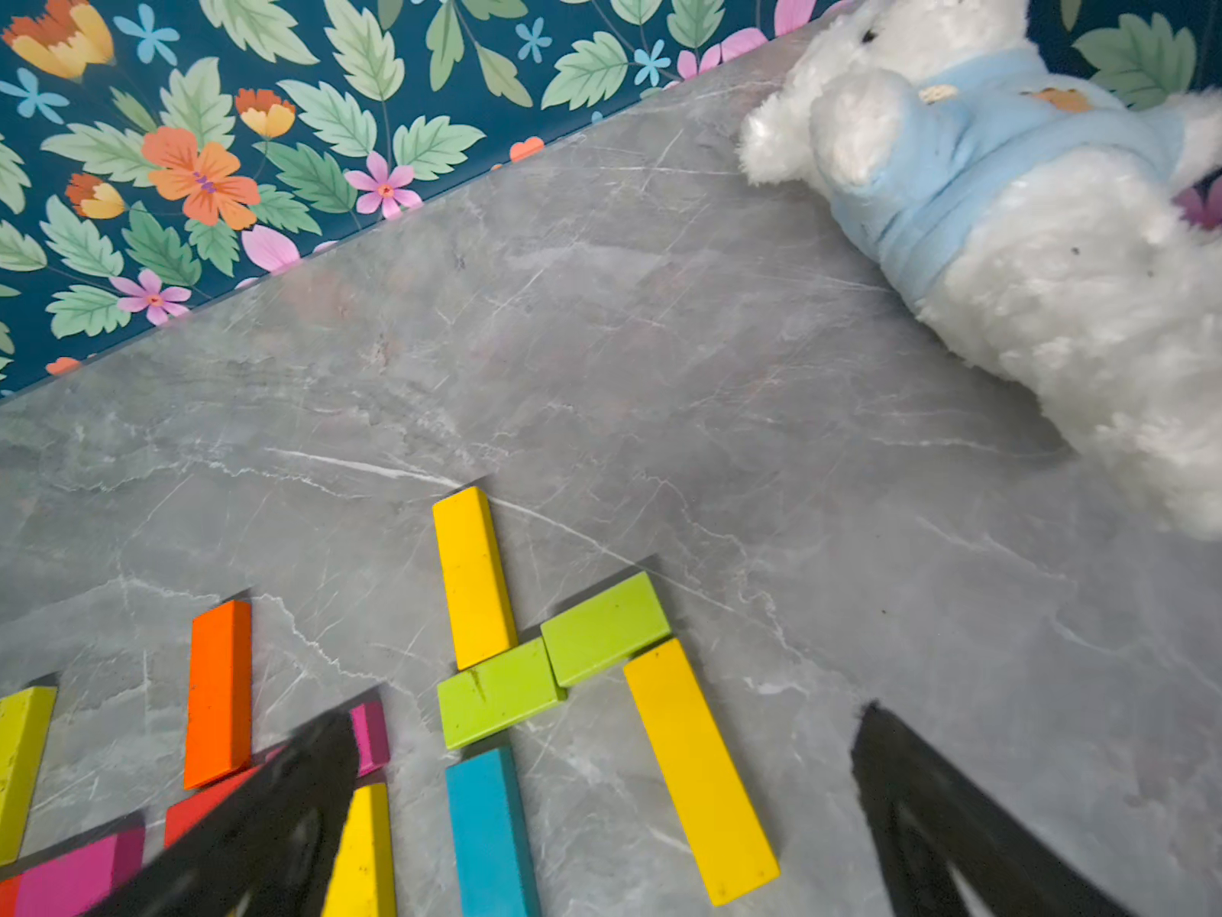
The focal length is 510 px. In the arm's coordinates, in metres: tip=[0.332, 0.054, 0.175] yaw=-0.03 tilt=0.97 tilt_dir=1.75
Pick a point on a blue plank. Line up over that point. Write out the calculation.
Blue plank: at (490, 834)
Spot straight below the gripper: (685, 740)
Gap right in the image ≈ -0.089 m
Gap up in the image ≈ -0.037 m
Image right, in the arm's axes = (cos(yaw), sin(yaw)) = (cos(-0.03), sin(-0.03)) = (1.000, -0.030)
Image up, in the arm's axes = (-sin(yaw), cos(yaw)) = (0.030, 1.000)
Move = gap right * image right + gap up * image up = -0.089 * (1.000, -0.030) + (-0.037) * (0.030, 1.000) = (-0.090, -0.034) m
Target = tip + move = (0.332, 0.054) + (-0.090, -0.034) = (0.242, 0.020) m
Distance to move = sqrt((-0.090)^2 + (-0.034)^2) = 0.096 m
Already lined up (within 0.02 m)? 0.096 >= 0.02, so no
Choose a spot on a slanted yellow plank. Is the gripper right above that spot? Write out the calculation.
Slanted yellow plank: at (698, 768)
Spot straight below the gripper: (685, 740)
Gap right in the image ≈ 0.005 m
Gap up in the image ≈ -0.010 m
Image right, in the arm's axes = (cos(yaw), sin(yaw)) = (cos(-0.03), sin(-0.03)) = (1.000, -0.030)
Image up, in the arm's axes = (-sin(yaw), cos(yaw)) = (0.030, 1.000)
Move = gap right * image right + gap up * image up = 0.005 * (1.000, -0.030) + (-0.010) * (0.030, 1.000) = (0.005, -0.010) m
Target = tip + move = (0.332, 0.054) + (0.005, -0.010) = (0.337, 0.044) m
Distance to move = sqrt(0.005^2 + (-0.010)^2) = 0.011 m
Lined up (within 0.02 m)? 0.011 < 0.02, so yes
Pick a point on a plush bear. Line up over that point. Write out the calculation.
Plush bear: at (1025, 237)
Spot straight below the gripper: (685, 740)
Gap right in the image ≈ 0.149 m
Gap up in the image ≈ 0.159 m
Image right, in the arm's axes = (cos(yaw), sin(yaw)) = (cos(-0.03), sin(-0.03)) = (1.000, -0.030)
Image up, in the arm's axes = (-sin(yaw), cos(yaw)) = (0.030, 1.000)
Move = gap right * image right + gap up * image up = 0.149 * (1.000, -0.030) + 0.159 * (0.030, 1.000) = (0.154, 0.155) m
Target = tip + move = (0.332, 0.054) + (0.154, 0.155) = (0.486, 0.209) m
Distance to move = sqrt(0.154^2 + 0.155^2) = 0.218 m
Already lined up (within 0.02 m)? 0.218 >= 0.02, so no
